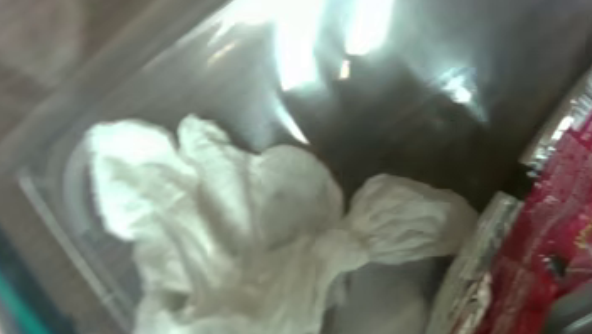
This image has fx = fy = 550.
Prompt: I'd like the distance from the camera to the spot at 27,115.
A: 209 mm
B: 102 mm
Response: A

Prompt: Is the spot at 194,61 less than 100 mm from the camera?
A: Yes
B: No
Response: B

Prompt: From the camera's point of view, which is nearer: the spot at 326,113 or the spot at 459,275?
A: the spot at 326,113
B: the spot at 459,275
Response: B

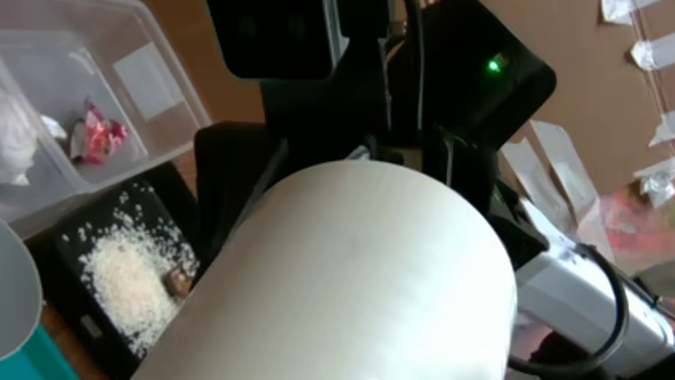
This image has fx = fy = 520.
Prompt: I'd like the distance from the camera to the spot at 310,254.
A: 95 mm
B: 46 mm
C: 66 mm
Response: A

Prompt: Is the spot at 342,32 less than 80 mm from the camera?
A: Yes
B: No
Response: B

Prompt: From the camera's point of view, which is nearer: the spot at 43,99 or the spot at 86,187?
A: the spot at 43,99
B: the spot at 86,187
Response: B

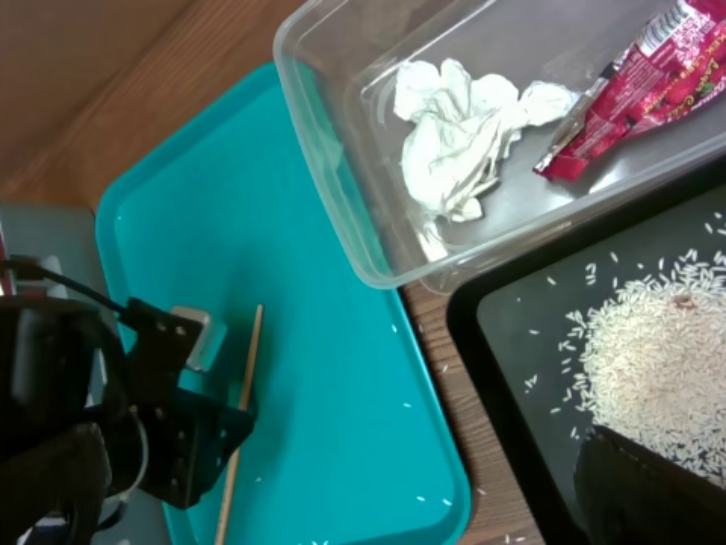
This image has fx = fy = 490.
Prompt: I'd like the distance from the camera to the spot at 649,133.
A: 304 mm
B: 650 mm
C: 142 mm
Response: A

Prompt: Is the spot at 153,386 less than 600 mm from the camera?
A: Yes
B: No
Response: A

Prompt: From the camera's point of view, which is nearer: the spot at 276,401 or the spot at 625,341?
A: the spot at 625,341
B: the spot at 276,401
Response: A

